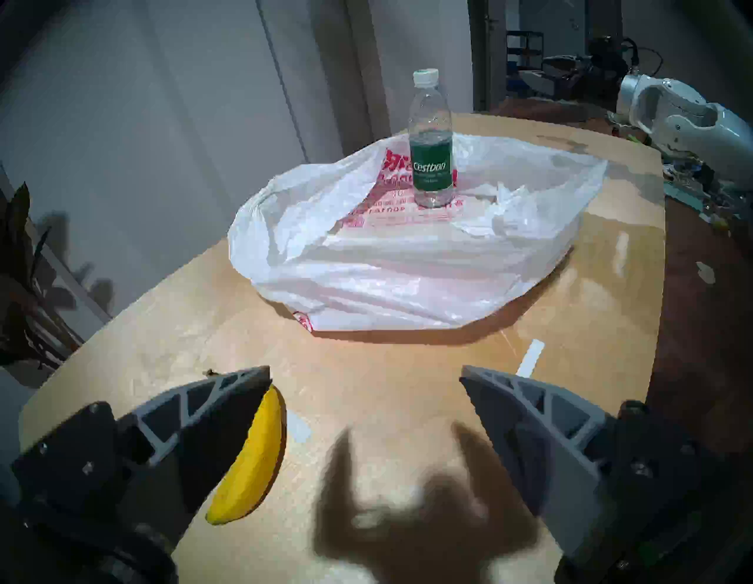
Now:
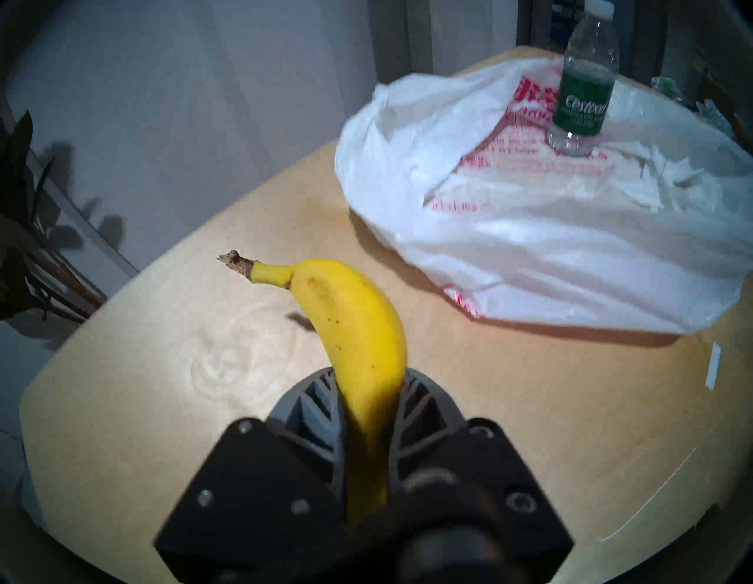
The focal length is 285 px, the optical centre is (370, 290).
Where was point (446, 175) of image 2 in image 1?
[322, 236]
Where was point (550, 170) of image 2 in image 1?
[409, 222]
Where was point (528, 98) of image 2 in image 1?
[398, 167]
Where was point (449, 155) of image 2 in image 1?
[326, 221]
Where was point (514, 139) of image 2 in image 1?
[389, 201]
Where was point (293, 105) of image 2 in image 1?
[264, 178]
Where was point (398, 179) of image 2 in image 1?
[263, 244]
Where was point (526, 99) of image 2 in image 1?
[397, 168]
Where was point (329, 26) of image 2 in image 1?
[294, 105]
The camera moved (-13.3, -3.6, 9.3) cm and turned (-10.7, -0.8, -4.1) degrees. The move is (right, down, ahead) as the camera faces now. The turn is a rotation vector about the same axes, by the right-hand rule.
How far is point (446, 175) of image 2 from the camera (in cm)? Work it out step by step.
In image 1: (322, 236)
Lens distortion: small
Corrected for the turn = (322, 236) rotated by (10.7, 0.8, 4.1) degrees = (330, 175)
Disparity in x = 330 - 446 = -116 px
Pixels from centre = 330 - 370 = -40 px
Depth = (focal length · move right - pixels from centre · move ahead) / disparity = (285 · (-13.3) - (-40) · 9.3) / (-116) = (-3790.5 - (-372)) / (-116) = -3418.5 / (-116) = 29.5 cm
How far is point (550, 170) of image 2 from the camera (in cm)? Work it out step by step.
In image 1: (409, 222)
Lens distortion: too large to triangulate
Estimated depth ≈ 30.3 cm
